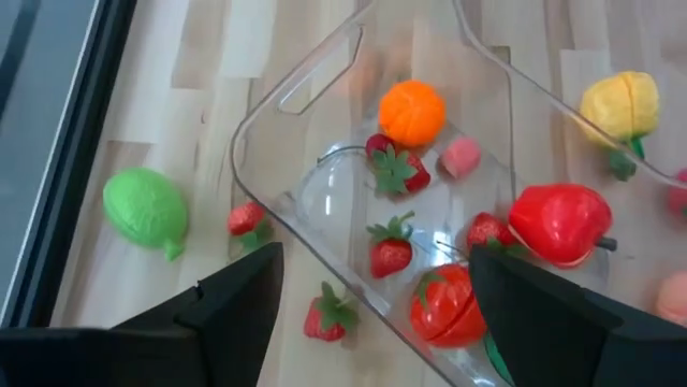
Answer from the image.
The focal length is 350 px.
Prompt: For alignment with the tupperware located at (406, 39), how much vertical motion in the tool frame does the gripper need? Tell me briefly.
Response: Estimate: 3.3 inches up.

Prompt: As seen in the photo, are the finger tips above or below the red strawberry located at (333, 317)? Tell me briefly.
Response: The finger tips appear above the red strawberry located at (333, 317) in the photo.

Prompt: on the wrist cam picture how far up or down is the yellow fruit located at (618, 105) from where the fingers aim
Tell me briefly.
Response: Approximately 1.3 inches up.

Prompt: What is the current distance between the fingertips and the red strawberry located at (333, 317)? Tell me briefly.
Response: Estimated at 5.5 inches.

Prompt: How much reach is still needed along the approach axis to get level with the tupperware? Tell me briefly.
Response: Around 10.0 inches to go.

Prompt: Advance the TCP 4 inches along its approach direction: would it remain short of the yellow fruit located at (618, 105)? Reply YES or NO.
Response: YES

